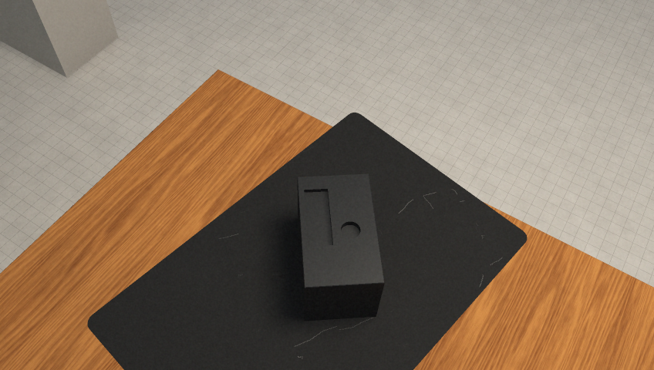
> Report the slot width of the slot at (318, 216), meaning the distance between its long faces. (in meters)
0.024
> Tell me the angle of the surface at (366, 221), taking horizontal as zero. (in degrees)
0
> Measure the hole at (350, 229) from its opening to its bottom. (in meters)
0.006
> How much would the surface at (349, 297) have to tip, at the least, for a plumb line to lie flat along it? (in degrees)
0
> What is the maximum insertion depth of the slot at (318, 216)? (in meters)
0.005
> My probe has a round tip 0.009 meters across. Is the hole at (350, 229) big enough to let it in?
Yes
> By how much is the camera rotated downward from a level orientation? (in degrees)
55
